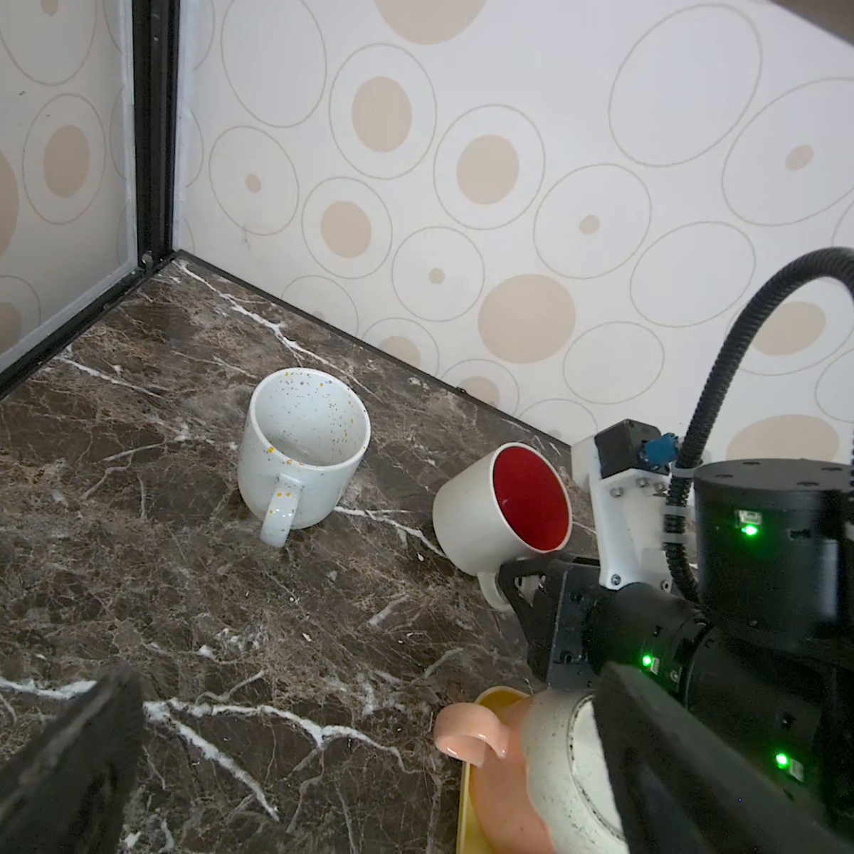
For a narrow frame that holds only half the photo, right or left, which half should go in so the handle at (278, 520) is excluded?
Right.

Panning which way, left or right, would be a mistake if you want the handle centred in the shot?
Right.

